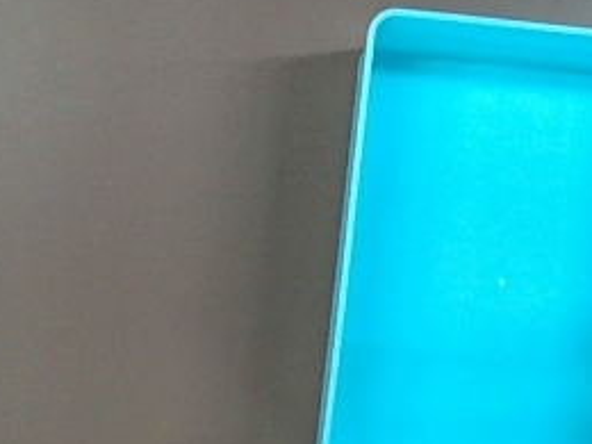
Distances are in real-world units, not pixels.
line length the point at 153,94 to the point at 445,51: 19.0 centimetres.
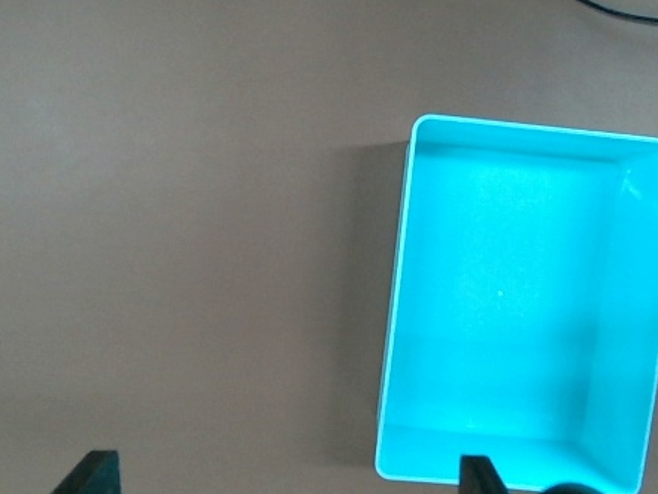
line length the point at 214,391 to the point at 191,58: 34.1 centimetres.
